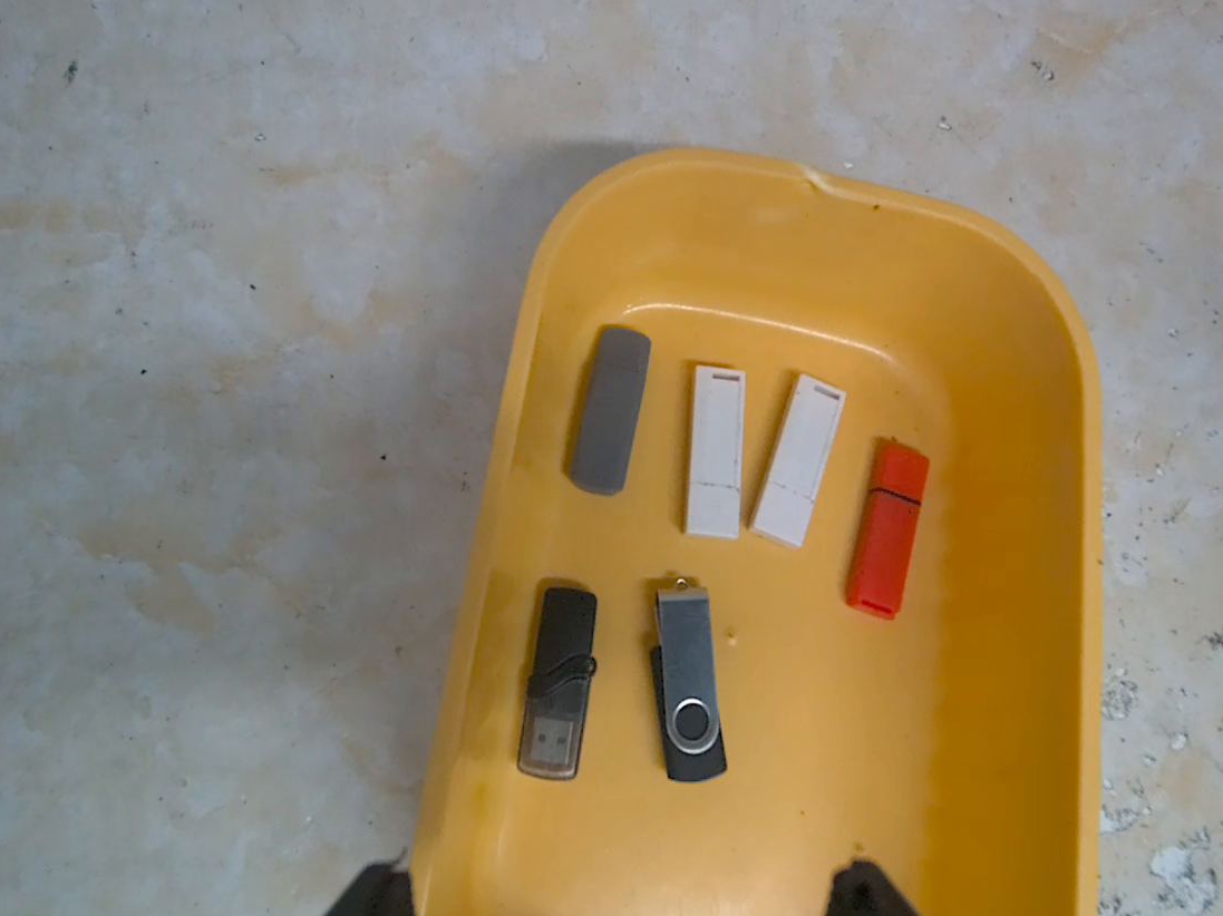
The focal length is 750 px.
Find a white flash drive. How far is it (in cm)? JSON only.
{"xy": [818, 403], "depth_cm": 26.5}
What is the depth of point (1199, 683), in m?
0.262
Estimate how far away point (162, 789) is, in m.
0.224
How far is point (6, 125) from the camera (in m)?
0.267
